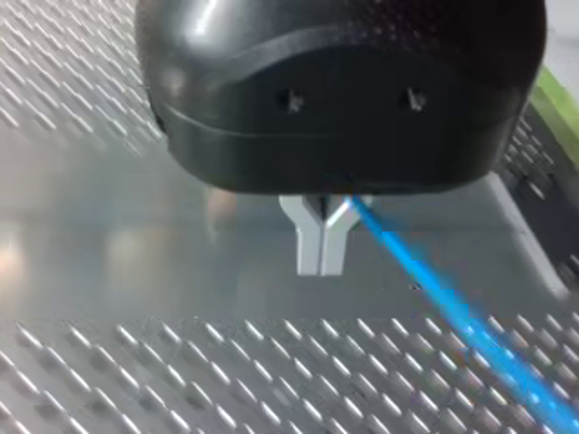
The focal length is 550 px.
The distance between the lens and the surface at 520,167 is 417 millimetres.
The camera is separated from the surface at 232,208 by 317 millimetres.
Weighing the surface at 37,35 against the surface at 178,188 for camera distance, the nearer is the surface at 178,188.
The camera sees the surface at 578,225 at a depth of 383 millimetres.
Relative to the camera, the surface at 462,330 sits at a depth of 301 millimetres.
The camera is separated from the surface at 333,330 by 280 millimetres.
